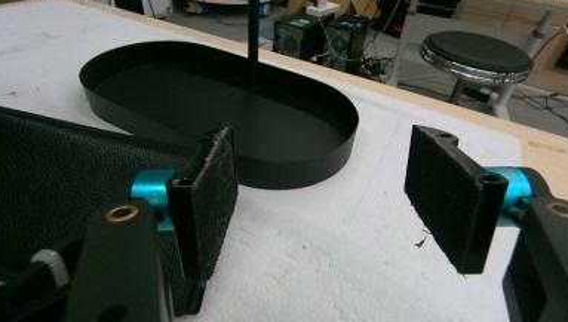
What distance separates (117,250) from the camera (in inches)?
2.34

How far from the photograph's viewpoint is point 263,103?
36.5 centimetres

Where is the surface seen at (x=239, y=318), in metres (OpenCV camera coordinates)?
(-0.025, 0.087, 0.178)

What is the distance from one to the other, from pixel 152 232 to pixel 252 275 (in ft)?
0.482

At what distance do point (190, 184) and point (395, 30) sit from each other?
9.303ft

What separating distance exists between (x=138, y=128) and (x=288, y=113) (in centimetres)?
14.9

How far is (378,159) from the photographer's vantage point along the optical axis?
0.978 ft

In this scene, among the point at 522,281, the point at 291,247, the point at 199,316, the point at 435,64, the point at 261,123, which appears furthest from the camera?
the point at 435,64

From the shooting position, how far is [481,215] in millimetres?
75

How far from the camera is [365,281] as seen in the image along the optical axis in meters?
0.200

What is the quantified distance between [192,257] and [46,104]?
0.344 m

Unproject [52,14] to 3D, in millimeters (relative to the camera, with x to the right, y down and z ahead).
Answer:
(-387, -246, 557)

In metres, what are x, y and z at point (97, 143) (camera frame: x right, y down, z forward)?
(-0.112, -0.011, 0.197)

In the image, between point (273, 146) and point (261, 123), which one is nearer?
point (273, 146)

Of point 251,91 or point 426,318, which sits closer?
point 426,318

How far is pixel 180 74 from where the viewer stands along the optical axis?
405 mm

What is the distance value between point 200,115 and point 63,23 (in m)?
0.366

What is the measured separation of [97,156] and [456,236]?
196 mm

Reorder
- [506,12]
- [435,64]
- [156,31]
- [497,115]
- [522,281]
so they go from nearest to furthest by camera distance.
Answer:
[522,281] → [156,31] → [435,64] → [497,115] → [506,12]

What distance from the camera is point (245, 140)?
1.011 feet

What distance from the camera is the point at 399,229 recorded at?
234 mm

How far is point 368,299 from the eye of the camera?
19.0 cm

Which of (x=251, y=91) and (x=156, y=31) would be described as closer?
(x=251, y=91)
